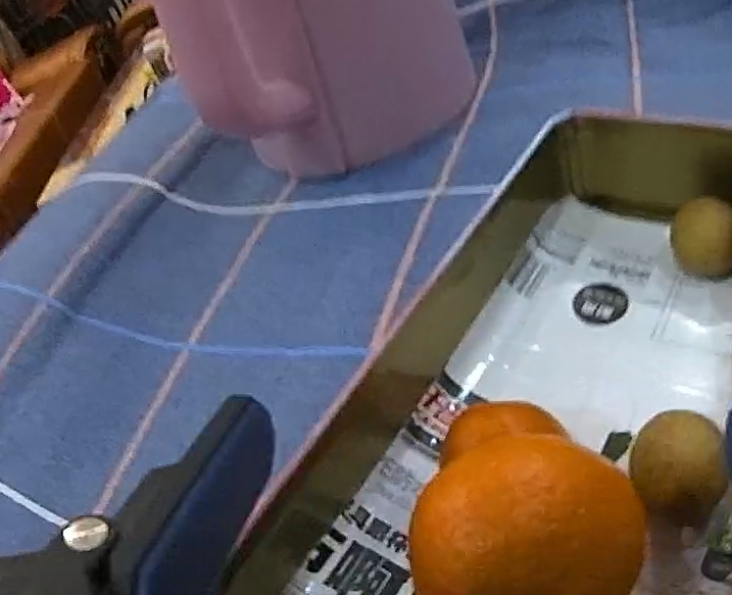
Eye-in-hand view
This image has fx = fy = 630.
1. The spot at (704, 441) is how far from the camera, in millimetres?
About 132 mm
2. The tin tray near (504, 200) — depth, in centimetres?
About 19 cm
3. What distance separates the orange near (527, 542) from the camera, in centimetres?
About 10 cm
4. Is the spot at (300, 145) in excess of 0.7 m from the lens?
Nope
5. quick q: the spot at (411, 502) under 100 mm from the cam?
Nope
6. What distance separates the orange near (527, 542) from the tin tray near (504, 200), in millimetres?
About 118 mm
